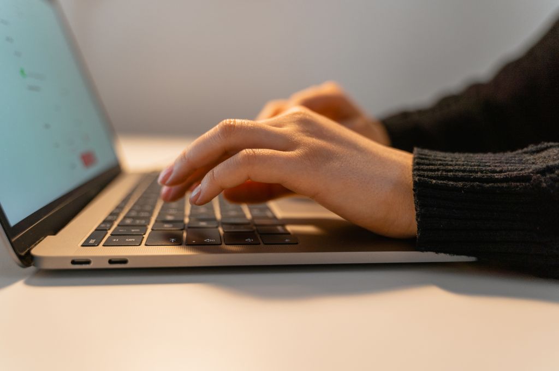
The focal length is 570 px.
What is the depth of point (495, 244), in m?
0.273
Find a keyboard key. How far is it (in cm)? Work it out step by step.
Pixel: (123, 240)
Edges: (102, 244), (143, 238)
Size in pixels = √((143 − 102)² + (244 − 238)²) = 41 px
Physical size ≈ 1.9 cm
Distance from the camera = focal length × physical size ÷ size in pixels = 570 × 1.9 ÷ 41 = 26.4 cm
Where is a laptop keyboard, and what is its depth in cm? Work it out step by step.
Pixel: (195, 225)
Edges: (100, 223), (296, 238)
Size in pixels = √((296 − 100)² + (238 − 223)²) = 197 px
Physical size ≈ 10.1 cm
Distance from the camera = focal length × physical size ÷ size in pixels = 570 × 10.1 ÷ 197 = 29.2 cm
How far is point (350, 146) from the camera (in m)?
0.302
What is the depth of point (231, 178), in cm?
27.9
